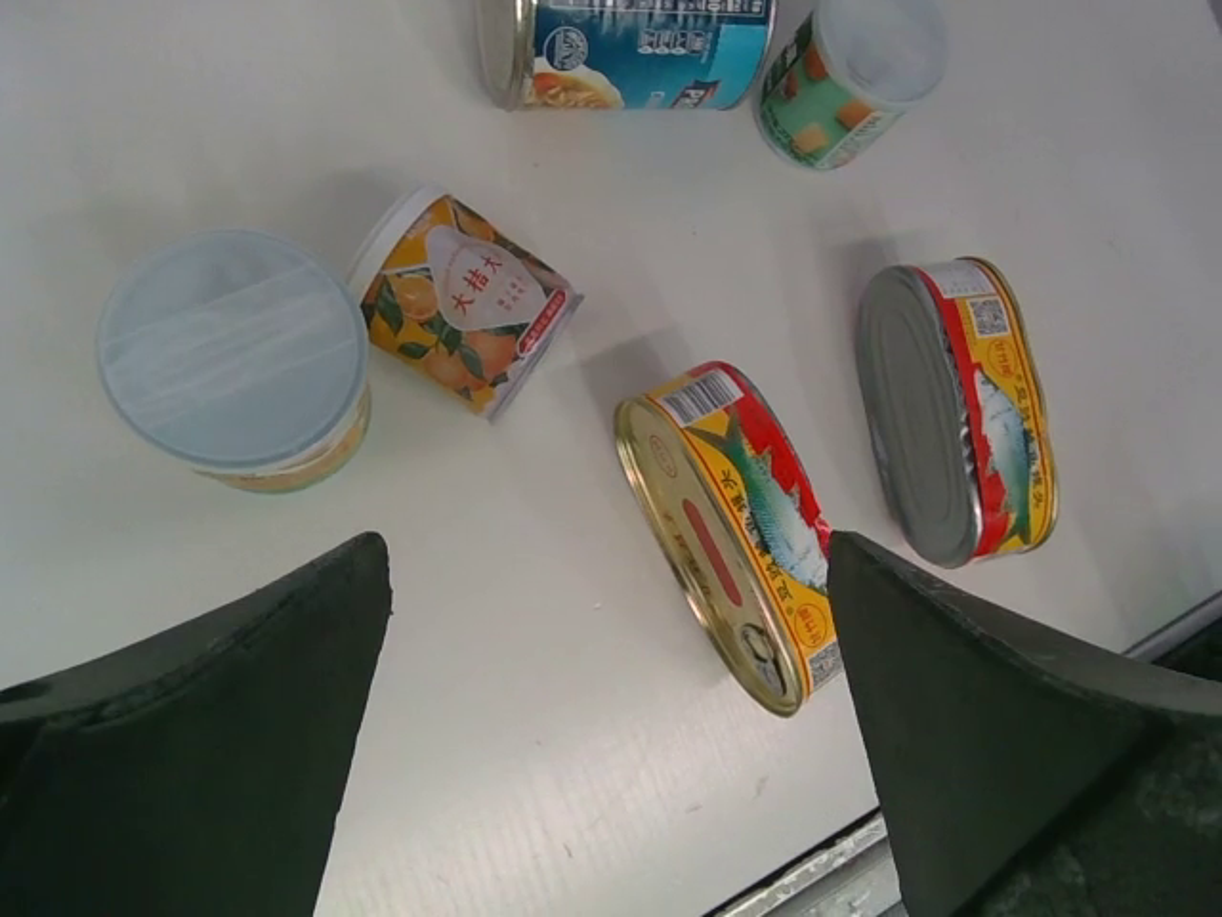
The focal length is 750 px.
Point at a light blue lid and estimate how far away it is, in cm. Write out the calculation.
Position in the image: (233, 360)
Opposite edges: (181, 459), (304, 253)
Size in the image = sqrt((304 - 181)^2 + (459 - 253)^2) = 240 px
Physical size: about 7.3 cm
Distance = focal length * physical size / size in the image = 750 * 7.3 / 240 = 22.8 cm
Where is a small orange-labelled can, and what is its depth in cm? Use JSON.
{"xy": [468, 302], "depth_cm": 26.6}
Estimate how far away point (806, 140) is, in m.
0.370
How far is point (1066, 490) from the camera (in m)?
0.415
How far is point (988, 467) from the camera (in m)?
0.318
